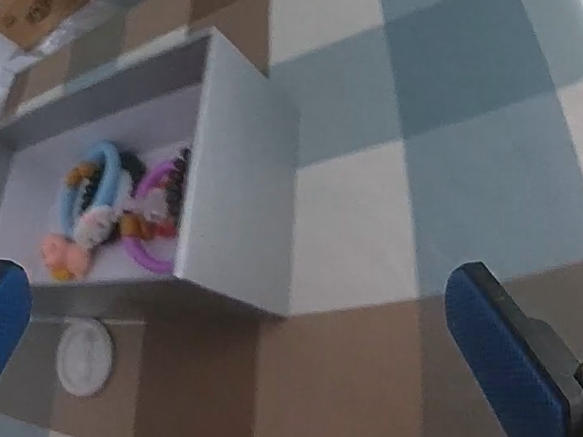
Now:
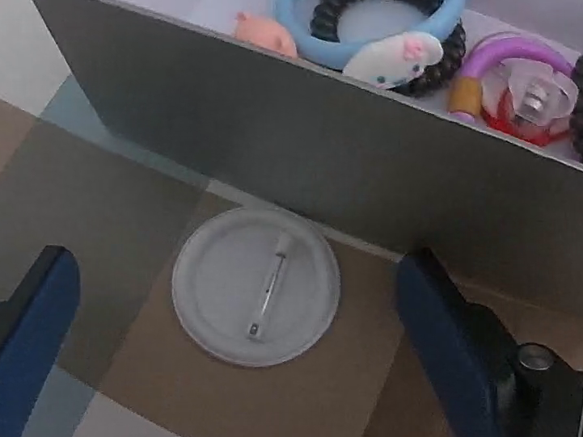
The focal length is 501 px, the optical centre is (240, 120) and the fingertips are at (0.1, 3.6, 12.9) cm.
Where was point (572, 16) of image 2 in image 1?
[180, 121]
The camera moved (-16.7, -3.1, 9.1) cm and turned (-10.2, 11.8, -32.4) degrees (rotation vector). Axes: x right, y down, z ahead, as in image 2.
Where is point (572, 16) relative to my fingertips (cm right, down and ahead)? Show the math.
In image 1: (180, 121)
Lens distortion: too large to triangulate
Estimated depth: about 13.8 cm
Right of the camera: about 11.1 cm
Down from the camera: about -3.5 cm
From the fingertips = (right, down, depth) - fingertips = (11.1, -3.5, 13.8) - (0.1, 3.6, 12.9) = (11.0, -7.1, 0.9) cm
Between the fingers? no
